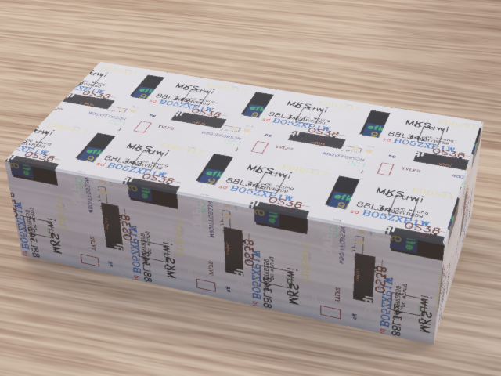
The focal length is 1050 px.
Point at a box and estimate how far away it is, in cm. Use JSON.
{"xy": [252, 196], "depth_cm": 39.5}
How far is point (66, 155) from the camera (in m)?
0.420
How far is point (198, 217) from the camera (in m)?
0.401
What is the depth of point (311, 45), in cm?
60.1
